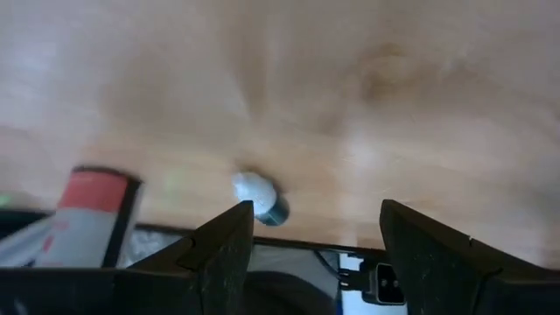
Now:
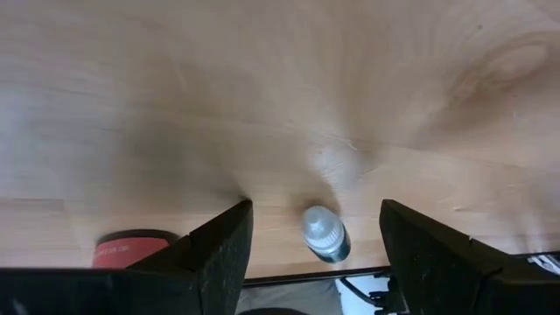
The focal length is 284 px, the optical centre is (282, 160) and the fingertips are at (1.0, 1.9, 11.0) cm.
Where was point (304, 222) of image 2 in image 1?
[236, 181]
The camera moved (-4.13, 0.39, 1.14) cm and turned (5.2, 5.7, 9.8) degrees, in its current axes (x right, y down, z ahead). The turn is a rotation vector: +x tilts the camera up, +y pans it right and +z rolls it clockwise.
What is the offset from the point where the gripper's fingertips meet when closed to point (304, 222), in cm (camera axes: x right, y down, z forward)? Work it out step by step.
Same point in image 1: (236, 181)
Lens distortion: small
Corrected for the turn = (236, 181) rotated by (-5.2, -5.7, -9.8) degrees = (212, 218)
Shift in x = 212 - 304 = -92 px
Pixels from centre = 212 - 282 = -70 px
Depth = (focal length * move right - pixels from centre * move ahead) / shift = (284 * (-4.13) - (-70) * 1.14) / (-92) = (-1172.92 - (-79.8)) / (-92) = -1093.12 / (-92) = 11.9 cm
Right of the camera = (x - centre x) * depth / focal length = (304 - 282) * 11.9 / 284 = 0.9 cm
Down from the camera = (y - centre y) * depth / focal length = (222 - 160) * 11.9 / 284 = 2.6 cm
From the fingertips = (right, down, depth) - fingertips = (0.9, 2.6, 11.9) - (1.0, 1.9, 11.0) = (-0.1, 0.7, 0.9) cm
Between the fingers? maybe
